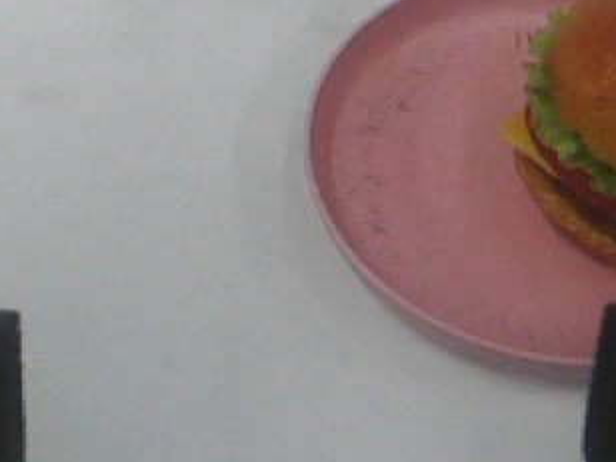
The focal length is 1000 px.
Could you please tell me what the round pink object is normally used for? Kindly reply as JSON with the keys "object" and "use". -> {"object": "plate", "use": "holding and serving food"}
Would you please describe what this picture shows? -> A burger with lettuce and cheese sits on a round pink plate on a white surface, with dark gripper fingers at the lower edges of the view.
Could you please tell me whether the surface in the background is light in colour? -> Yes, the surface is light in colour.
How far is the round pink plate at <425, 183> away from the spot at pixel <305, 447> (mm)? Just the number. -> 126
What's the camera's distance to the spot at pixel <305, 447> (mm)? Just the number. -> 376
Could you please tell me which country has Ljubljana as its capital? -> Slovenia
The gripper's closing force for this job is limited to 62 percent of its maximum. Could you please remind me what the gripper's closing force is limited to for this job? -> The closing force is limited to 62 percent of its maximum.
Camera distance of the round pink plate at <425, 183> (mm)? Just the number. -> 434
